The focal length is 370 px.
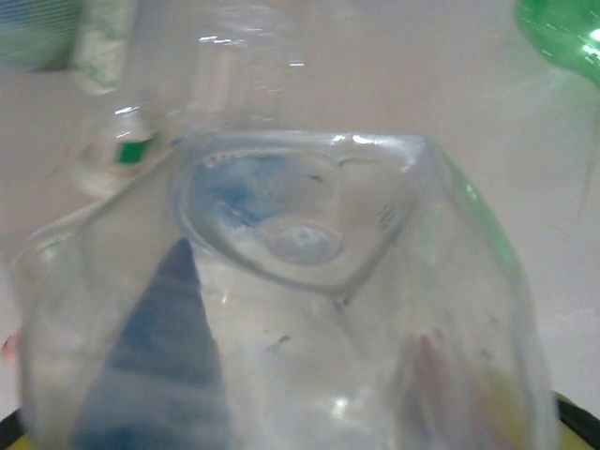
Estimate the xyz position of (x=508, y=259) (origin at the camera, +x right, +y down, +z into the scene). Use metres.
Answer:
(0.115, 0.019, 0.201)

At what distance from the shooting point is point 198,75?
25.5 centimetres

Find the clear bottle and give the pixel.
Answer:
(281, 309)

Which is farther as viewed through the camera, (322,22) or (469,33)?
(322,22)

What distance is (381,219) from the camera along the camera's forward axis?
223 millimetres

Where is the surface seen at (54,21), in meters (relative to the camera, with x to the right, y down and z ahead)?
(-0.151, -0.126, 0.226)

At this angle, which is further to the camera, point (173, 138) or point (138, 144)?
point (173, 138)

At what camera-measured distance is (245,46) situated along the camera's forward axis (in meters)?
0.236

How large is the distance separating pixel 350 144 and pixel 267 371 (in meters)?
0.138

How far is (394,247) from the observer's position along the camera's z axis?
22.3cm

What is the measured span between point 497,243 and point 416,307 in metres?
0.060

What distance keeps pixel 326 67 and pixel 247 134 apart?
0.219 ft

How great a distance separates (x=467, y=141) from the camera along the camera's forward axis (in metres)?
0.196

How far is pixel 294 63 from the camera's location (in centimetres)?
22.5

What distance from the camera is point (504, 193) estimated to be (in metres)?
0.194

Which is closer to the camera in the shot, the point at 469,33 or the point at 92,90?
the point at 469,33

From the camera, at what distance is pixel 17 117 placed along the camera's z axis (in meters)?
0.348

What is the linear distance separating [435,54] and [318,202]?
0.106 metres
